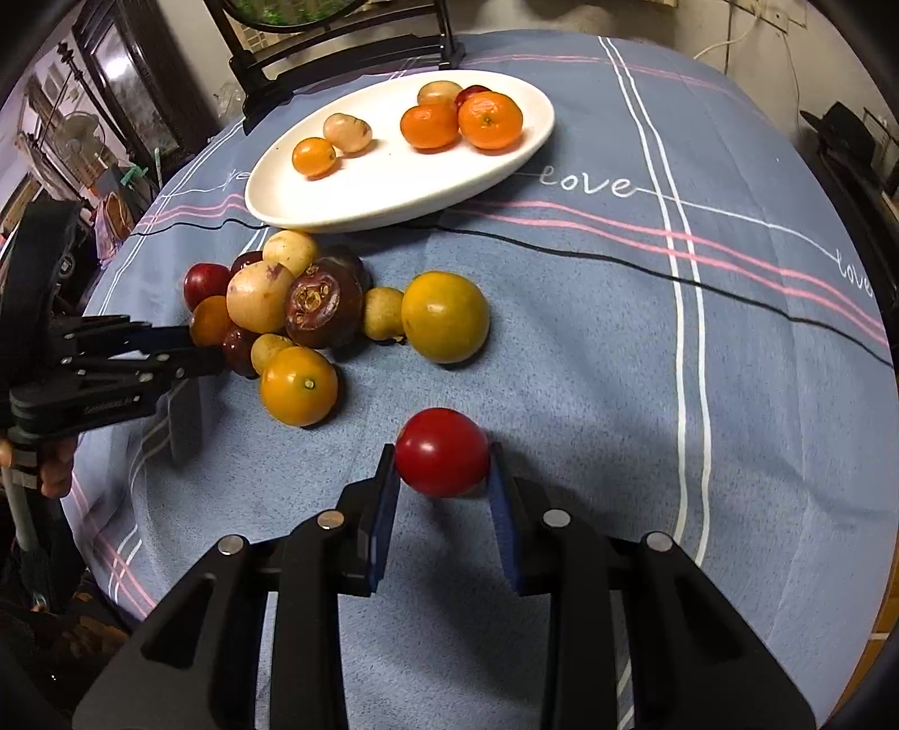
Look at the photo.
<question>If this were one lens of a stereo pair, which would show the smaller disparity between left and right images: the tan round fruit at pixel (382, 318) or the red tomato-like fruit at pixel (441, 447)?
(A) the tan round fruit
(B) the red tomato-like fruit</question>
<answer>(A) the tan round fruit</answer>
<question>If a portrait-mode effect kept the foreground crisp and blurred the background, which of the small orange fruit at pixel (491, 120) or the red tomato-like fruit at pixel (441, 447) would end up blurrier?
(A) the small orange fruit
(B) the red tomato-like fruit</question>
<answer>(A) the small orange fruit</answer>
